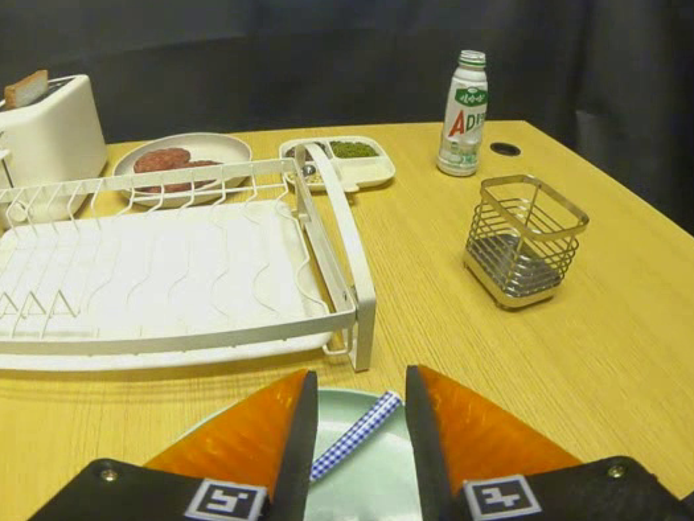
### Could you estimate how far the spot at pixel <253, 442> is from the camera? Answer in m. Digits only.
0.100

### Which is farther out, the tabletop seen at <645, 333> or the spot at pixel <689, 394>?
tabletop seen at <645, 333>

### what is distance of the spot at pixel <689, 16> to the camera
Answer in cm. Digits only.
56.5

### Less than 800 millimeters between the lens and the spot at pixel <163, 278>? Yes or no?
yes

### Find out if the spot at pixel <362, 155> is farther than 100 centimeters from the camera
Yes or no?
no

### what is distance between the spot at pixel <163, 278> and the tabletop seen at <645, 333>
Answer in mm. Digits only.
467

